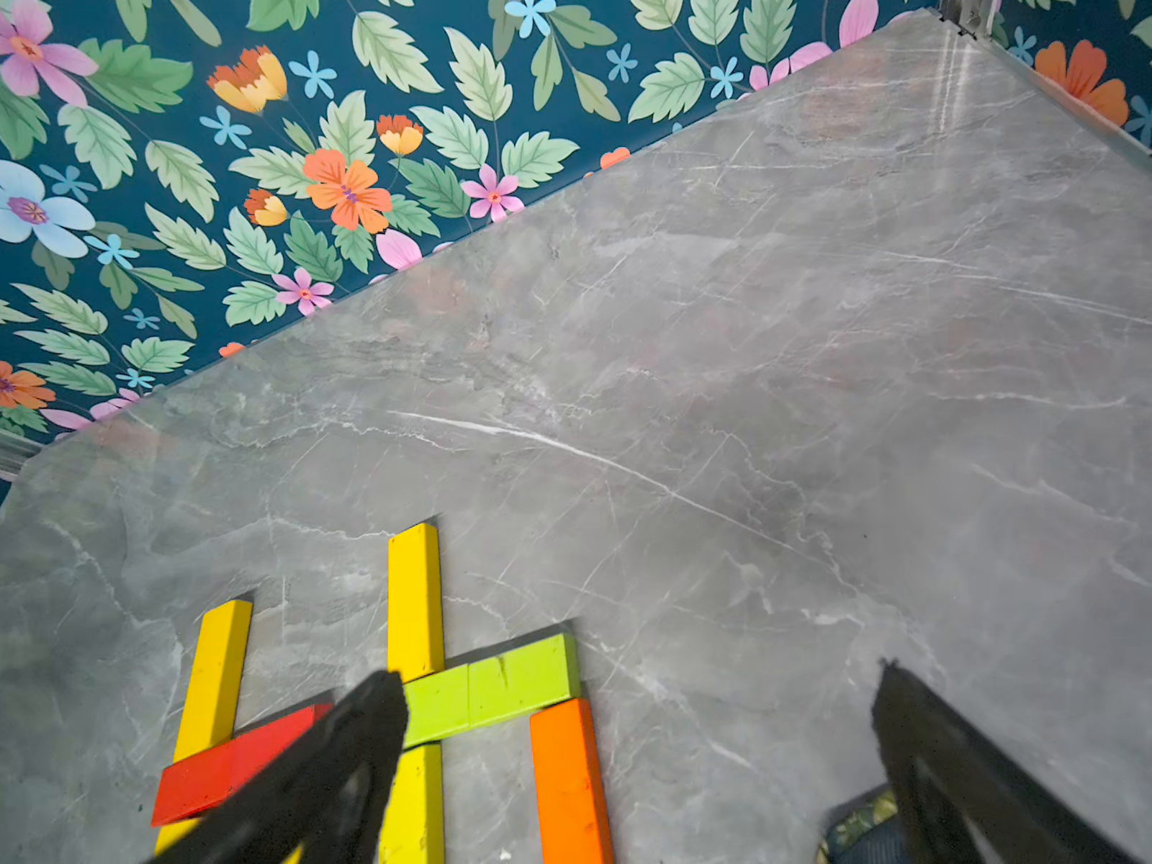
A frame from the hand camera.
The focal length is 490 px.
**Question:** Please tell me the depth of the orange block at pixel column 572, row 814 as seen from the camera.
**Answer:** 22.6 cm

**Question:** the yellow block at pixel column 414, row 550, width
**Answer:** 3.5 cm

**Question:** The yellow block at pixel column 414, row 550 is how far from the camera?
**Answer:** 32.3 cm

